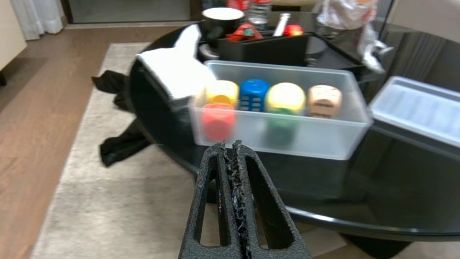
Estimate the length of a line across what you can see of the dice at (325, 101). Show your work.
True span ≈ 5.4 cm
Edge pixels: (308, 100), (341, 102)
Apparent span = √((341 − 308)² + (102 − 100)²) = 33 px
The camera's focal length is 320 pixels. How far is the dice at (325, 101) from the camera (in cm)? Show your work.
Distance from the camera = focal length × true span ÷ apparent span = 320 × 5.4 ÷ 33 = 52.4 cm
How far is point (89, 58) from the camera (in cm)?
176.9
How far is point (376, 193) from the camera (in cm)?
44.4
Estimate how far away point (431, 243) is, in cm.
85.4
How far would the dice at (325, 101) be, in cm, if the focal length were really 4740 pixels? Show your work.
Distance from the camera = focal length × true span ÷ apparent span = 4740 × 5.4 ÷ 33 = 775.6 cm
